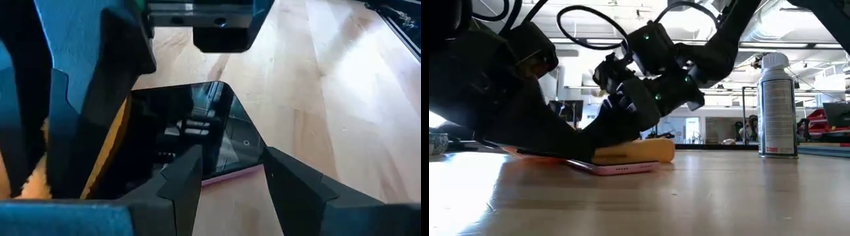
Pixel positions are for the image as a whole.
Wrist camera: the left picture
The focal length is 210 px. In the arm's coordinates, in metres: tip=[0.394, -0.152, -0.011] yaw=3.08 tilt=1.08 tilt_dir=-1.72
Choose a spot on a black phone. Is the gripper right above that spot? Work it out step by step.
Black phone: pixel (196, 133)
Spot straight below the gripper: (231, 156)
Error right in the picture ~ -0.019 m
Error up in the picture ~ 0.012 m
Picture right, in the arm's axes = (cos(yaw), sin(yaw)) = (cos(3.08), sin(3.08)) = (-0.998, 0.062)
Picture up, in the arm's axes = (-sin(yaw), cos(yaw)) = (-0.062, -0.998)
Move = error right * picture right + error up * picture up = -0.019 * (-0.998, 0.062) + 0.012 * (-0.062, -0.998) = (0.018, -0.013) m
Goal = tip + move = (0.394, -0.152) + (0.018, -0.013) = (0.412, -0.165) m
Length of the move = sqrt(0.018**2 + (-0.013)**2) = 0.022 m
Lined up (within 0.02 m)? 0.022 >= 0.02, so no
